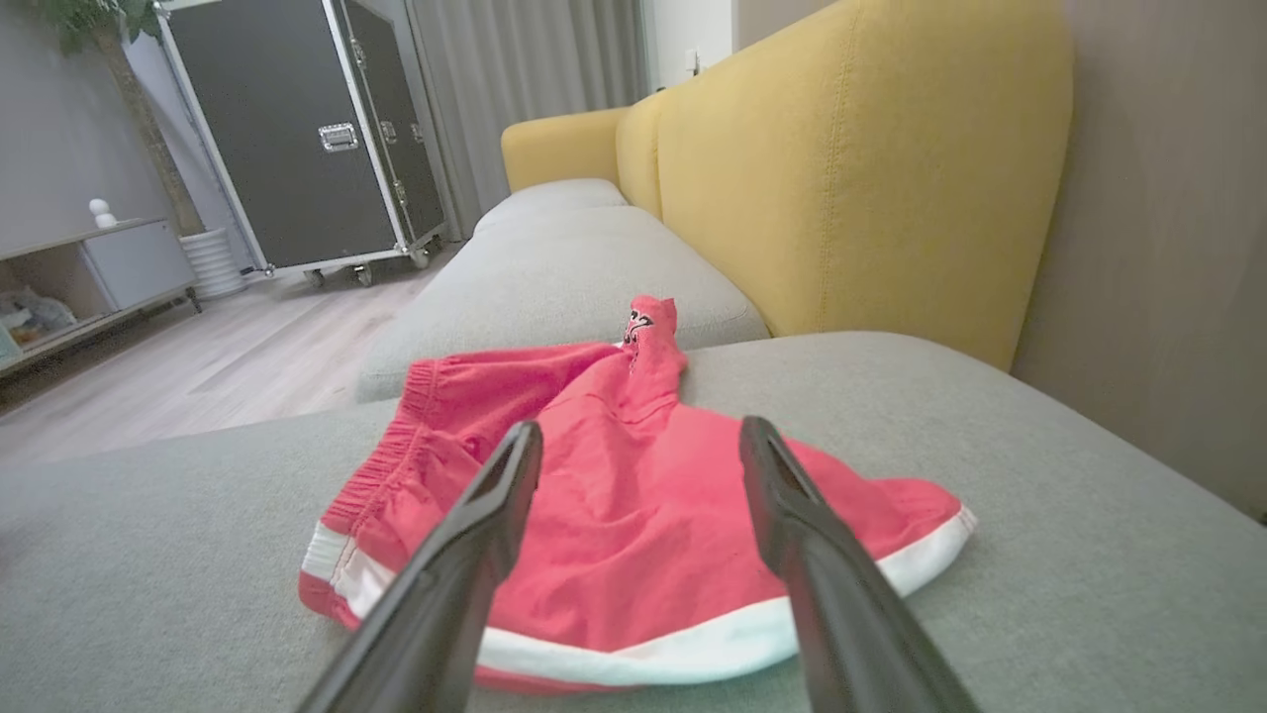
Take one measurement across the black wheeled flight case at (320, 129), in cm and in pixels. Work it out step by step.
Actual size: about 105.5 cm
Edges: (215, 159), (413, 103)
Size in pixels = sqrt((413 - 215)^2 + (159 - 103)^2) = 206 px
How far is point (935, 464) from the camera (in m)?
0.270
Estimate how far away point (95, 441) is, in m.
1.292
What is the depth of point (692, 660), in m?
0.173
